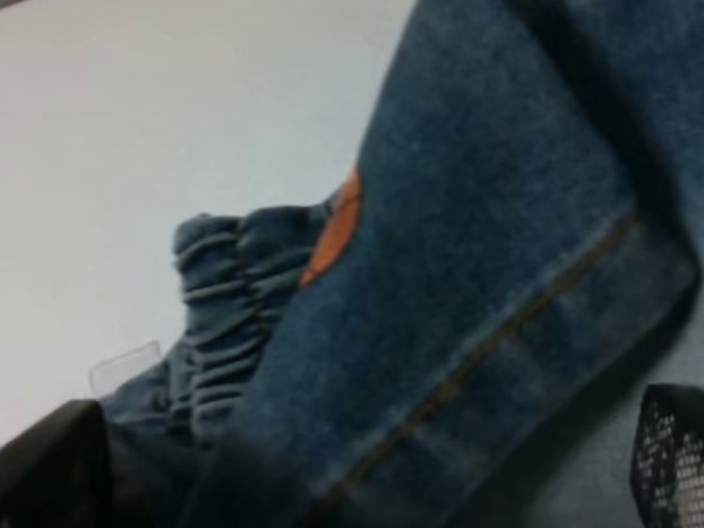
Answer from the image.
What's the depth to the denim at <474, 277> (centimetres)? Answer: 12.2 centimetres.
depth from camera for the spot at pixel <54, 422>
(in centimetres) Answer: 9.6 centimetres.
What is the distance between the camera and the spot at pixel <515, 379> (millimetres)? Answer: 123 millimetres.
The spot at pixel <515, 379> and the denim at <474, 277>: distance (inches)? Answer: 0.8 inches.
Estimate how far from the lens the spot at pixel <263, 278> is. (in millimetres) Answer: 154 millimetres.
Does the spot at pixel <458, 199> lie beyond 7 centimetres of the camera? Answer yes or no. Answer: Yes.
